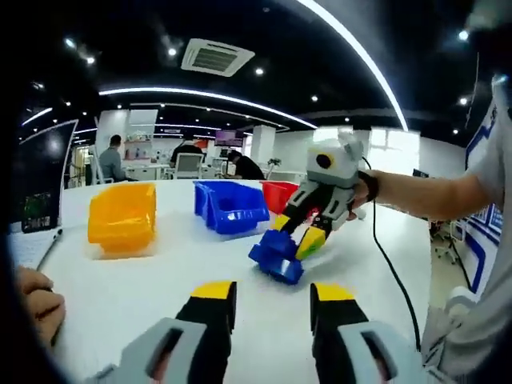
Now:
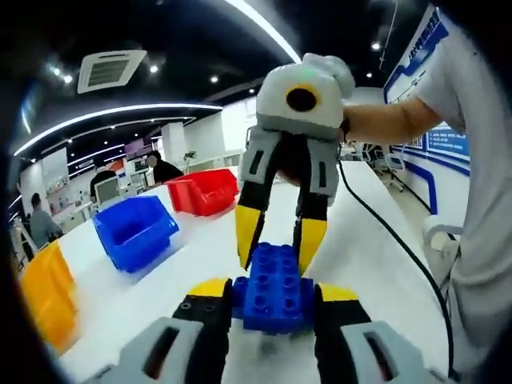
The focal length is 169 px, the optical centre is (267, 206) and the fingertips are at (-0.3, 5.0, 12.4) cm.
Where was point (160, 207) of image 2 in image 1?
[261, 199]
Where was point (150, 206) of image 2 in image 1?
[250, 194]
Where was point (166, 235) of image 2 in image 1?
[257, 220]
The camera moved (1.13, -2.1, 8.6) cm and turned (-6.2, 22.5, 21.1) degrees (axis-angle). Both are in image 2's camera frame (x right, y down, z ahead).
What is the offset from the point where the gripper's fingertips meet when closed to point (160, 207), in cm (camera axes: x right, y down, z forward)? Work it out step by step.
Same point in image 1: (261, 199)
Lens distortion: too large to triangulate
Estimated depth ≈ 21.9 cm
Right of the camera ≈ -16.3 cm
Down from the camera ≈ 0.2 cm
Offset = (right, down, depth) − fingertips = (-16.3, 0.2, 21.9) − (-0.3, 5.0, 12.4) = (-16.0, -4.8, 9.5) cm
Between the fingers? no
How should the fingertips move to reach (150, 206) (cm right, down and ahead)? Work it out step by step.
Same point in image 1: (250, 194)
Lens distortion: too large to triangulate
Estimated depth ≈ 23.3 cm
Right of the camera ≈ -19.8 cm
Down from the camera ≈ -0.1 cm
Offset = (right, down, depth) − fingertips = (-19.8, -0.1, 23.3) − (-0.3, 5.0, 12.4) = (-19.5, -5.1, 10.9) cm
Between the fingers? no
